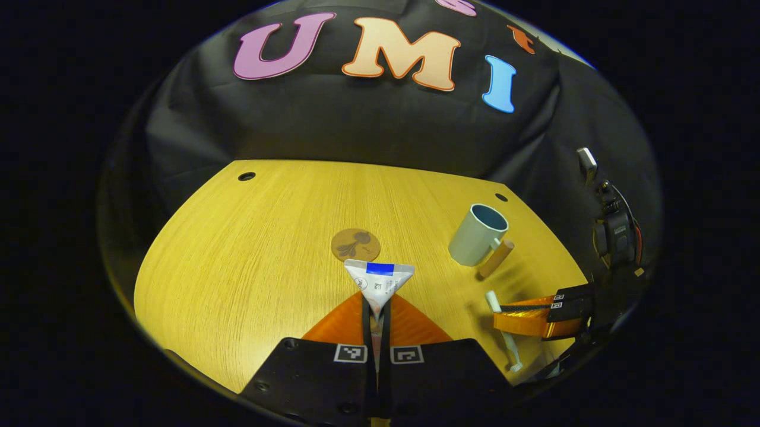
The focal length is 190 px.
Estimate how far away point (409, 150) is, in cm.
58.1
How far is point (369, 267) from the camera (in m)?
0.13
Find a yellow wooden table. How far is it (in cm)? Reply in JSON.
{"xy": [237, 255], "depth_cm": 23.0}
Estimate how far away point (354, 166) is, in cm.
57.9
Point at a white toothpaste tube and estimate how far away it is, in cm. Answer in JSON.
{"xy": [380, 277], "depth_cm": 12.6}
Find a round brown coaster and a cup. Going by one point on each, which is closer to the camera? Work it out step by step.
Round brown coaster: pixel (355, 244), depth ≈ 30.3 cm
Cup: pixel (478, 234), depth ≈ 25.3 cm
Comparison: 25.3 < 30.3
Closer: cup
